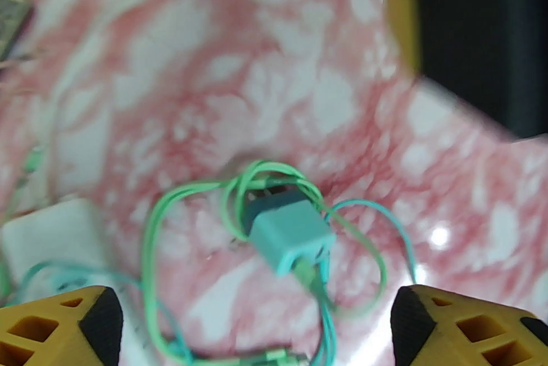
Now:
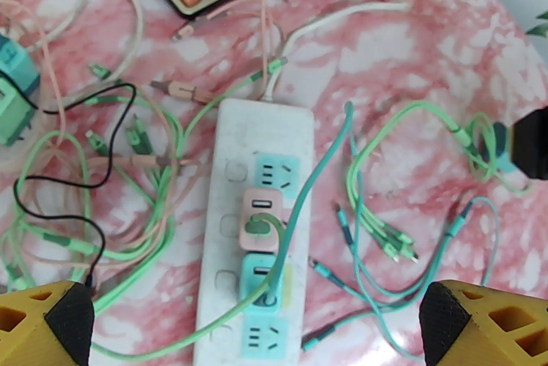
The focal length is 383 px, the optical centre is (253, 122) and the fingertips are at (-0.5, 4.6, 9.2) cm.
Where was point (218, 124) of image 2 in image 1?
[7, 256]
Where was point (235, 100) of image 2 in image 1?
[10, 224]
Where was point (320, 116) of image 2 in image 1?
[111, 184]
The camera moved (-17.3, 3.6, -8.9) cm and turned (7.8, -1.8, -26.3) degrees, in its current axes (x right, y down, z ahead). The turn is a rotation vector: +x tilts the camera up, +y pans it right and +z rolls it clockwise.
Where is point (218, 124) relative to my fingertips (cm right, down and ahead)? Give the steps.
Same point in image 1: (7, 256)
Lens distortion: too large to triangulate
Depth: about 30.0 cm
Right of the camera = (x - centre x) * depth / focal length = (218 - 253) * 30.0 / 383 = -2.7 cm
Down from the camera = (y - centre y) * depth / focal length = (124 - 122) * 30.0 / 383 = 0.2 cm
Offset = (right, down, depth) - fingertips = (-2.7, 0.2, 30.0) - (-0.5, 4.6, 9.2) = (-2.2, -4.4, 20.8) cm
Between the fingers? no
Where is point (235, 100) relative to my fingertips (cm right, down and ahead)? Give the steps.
Same point in image 1: (10, 224)
Lens distortion: too large to triangulate
Depth: about 30.9 cm
Right of the camera = (x - centre x) * depth / focal length = (235 - 253) * 30.9 / 383 = -1.5 cm
Down from the camera = (y - centre y) * depth / focal length = (100 - 122) * 30.9 / 383 = -1.8 cm
Offset = (right, down, depth) - fingertips = (-1.5, -1.8, 30.9) - (-0.5, 4.6, 9.2) = (-1.0, -6.4, 21.7) cm
Between the fingers? no
